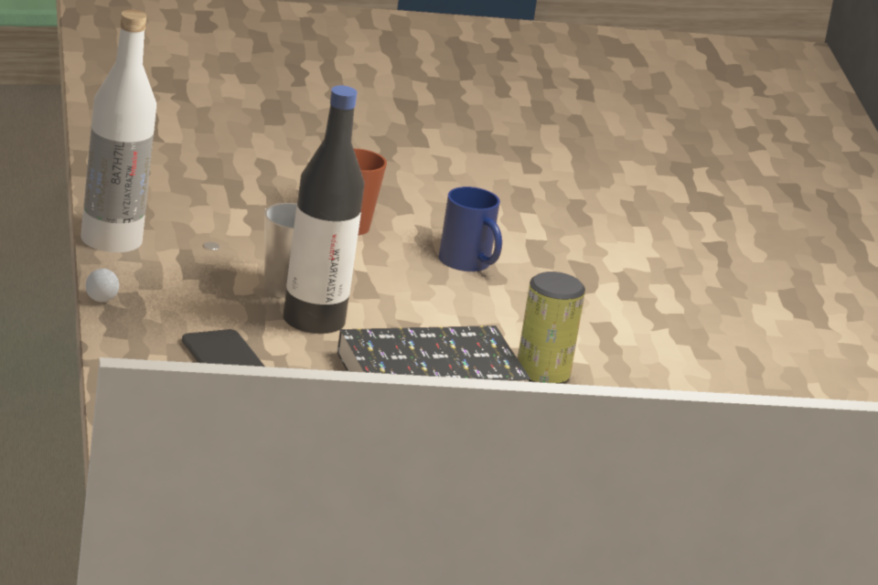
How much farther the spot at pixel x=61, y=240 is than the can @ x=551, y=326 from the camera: 1.86 m.
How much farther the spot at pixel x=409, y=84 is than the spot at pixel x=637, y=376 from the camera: 0.69 m.
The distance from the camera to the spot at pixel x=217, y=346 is 3.90 m.
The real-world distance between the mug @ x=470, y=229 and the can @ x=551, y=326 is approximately 0.30 m.
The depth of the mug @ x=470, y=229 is 4.15 m.
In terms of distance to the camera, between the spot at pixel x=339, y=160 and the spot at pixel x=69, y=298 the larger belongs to the spot at pixel x=69, y=298.
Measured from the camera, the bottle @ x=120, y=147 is 4.03 m away.
